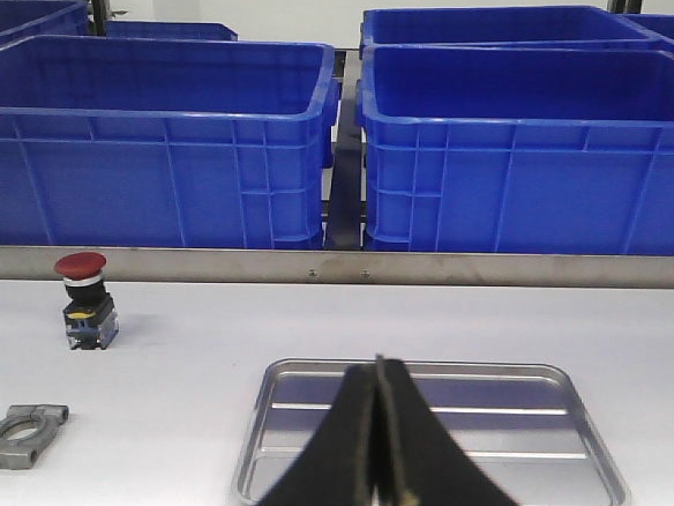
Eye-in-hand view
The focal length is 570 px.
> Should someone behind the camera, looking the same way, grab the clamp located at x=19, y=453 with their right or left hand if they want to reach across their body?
Right
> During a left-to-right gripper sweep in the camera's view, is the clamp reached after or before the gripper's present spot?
Before
